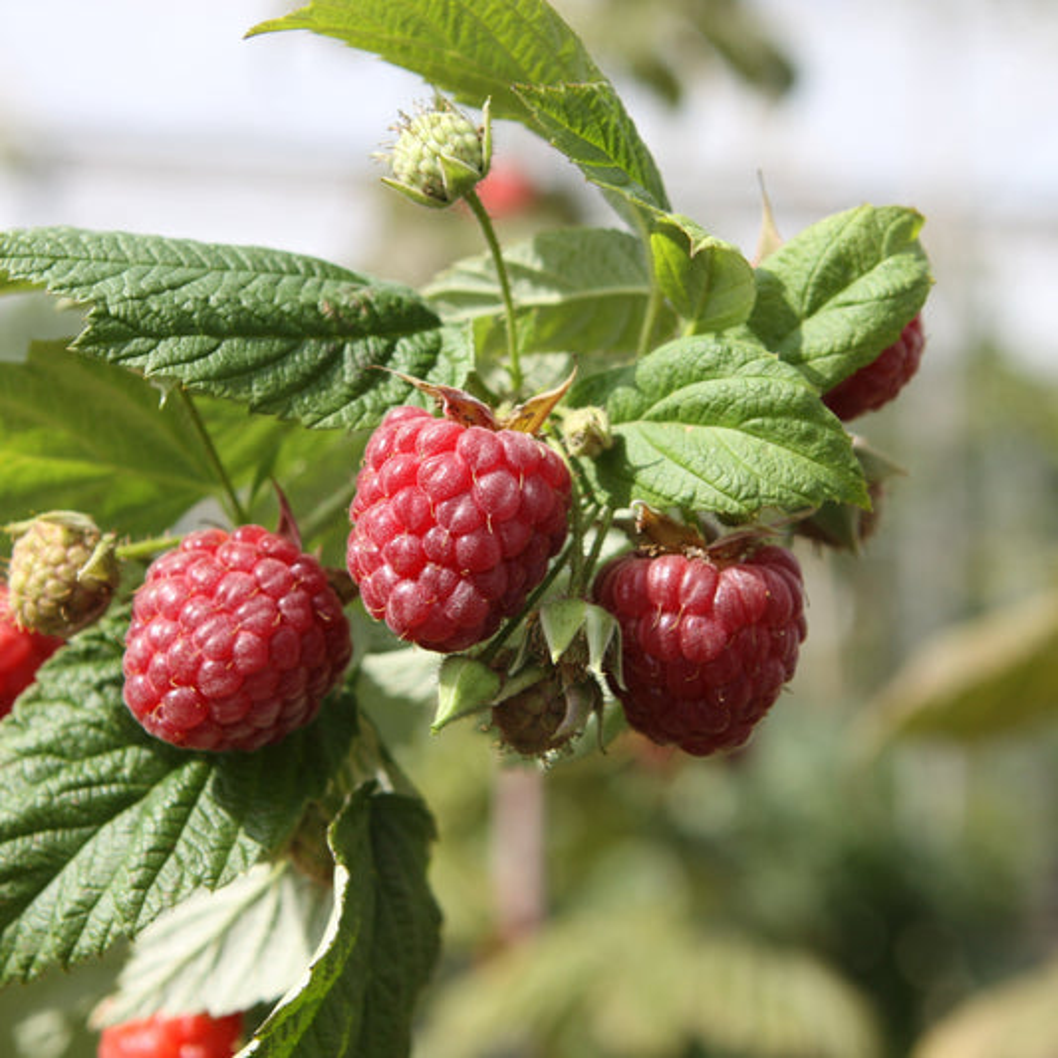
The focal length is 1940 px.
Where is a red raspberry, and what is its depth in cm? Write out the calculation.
Location: (453, 527)
Edge pixels: (409, 640), (491, 429)
Span in pixels = √((491 - 409)² + (640 - 429)²) = 226 px
Physical span ≈ 2.1 cm
Distance from the camera = focal length × physical span / span in pixels = 1940 × 2.1 / 226 = 18.0 cm
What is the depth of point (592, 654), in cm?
17.9
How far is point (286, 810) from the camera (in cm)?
19.4
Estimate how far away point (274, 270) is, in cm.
18.8
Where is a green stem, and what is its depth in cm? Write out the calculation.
Location: (503, 286)
Edge pixels: (475, 191), (521, 388)
Span in pixels = √((521 - 475)² + (388 - 191)²) = 202 px
Physical span ≈ 2.1 cm
Distance from the camera = focal length × physical span / span in pixels = 1940 × 2.1 / 202 = 20.2 cm
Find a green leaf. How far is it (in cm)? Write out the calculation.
Location: (719, 433)
Edge pixels: (568, 397), (858, 465)
Span in pixels = √((858 - 568)² + (465 - 397)²) = 298 px
Physical span ≈ 2.8 cm
Distance from the camera = focal length × physical span / span in pixels = 1940 × 2.8 / 298 = 18.2 cm
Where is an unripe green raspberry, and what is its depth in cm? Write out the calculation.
Location: (60, 572)
Edge pixels: (52, 634), (70, 511)
Span in pixels = √((70 - 52)² + (634 - 511)²) = 124 px
Physical span ≈ 1.3 cm
Distance from the camera = focal length × physical span / span in pixels = 1940 × 1.3 / 124 = 20.3 cm
